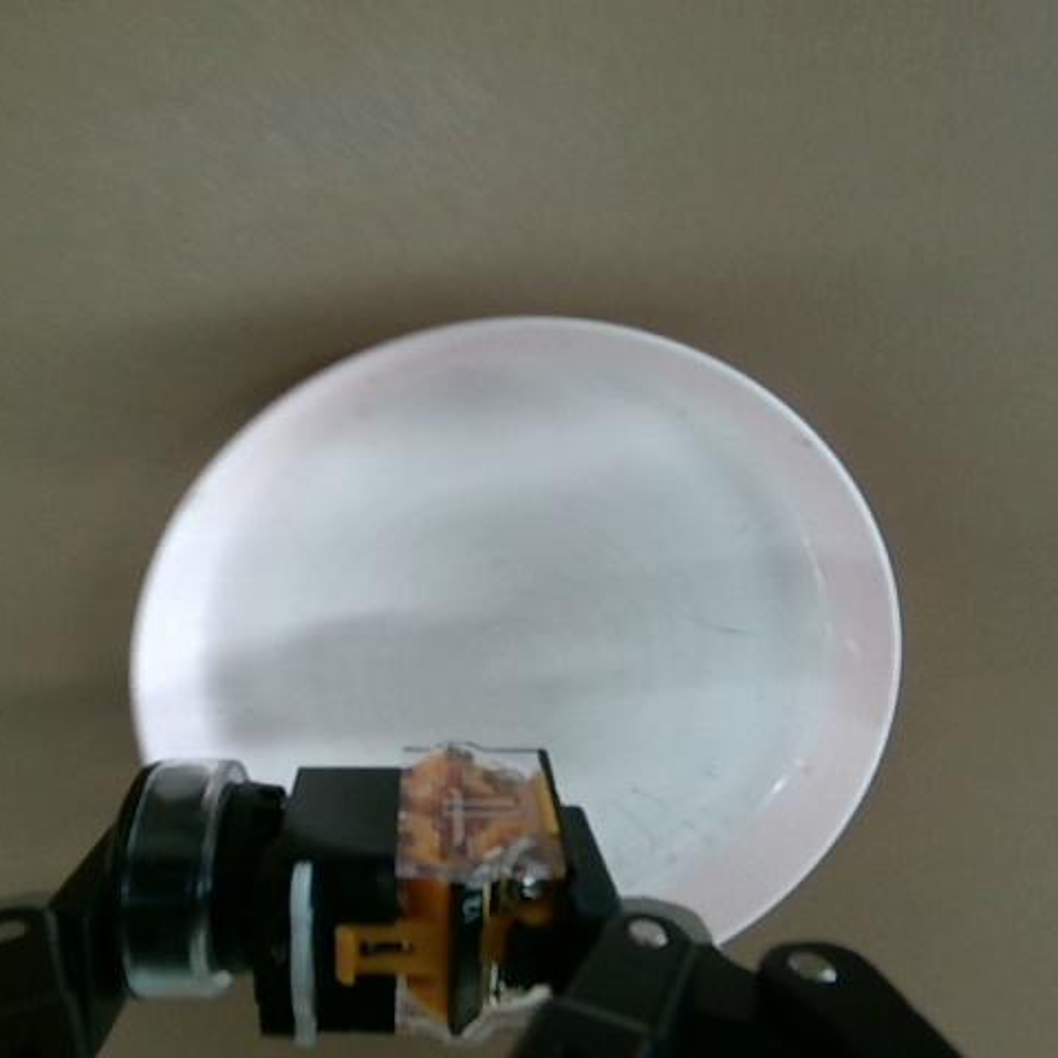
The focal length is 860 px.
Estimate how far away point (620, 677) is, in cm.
22.1
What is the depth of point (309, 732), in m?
0.224
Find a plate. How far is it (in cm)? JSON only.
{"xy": [552, 534], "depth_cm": 20.8}
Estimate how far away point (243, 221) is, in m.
0.188
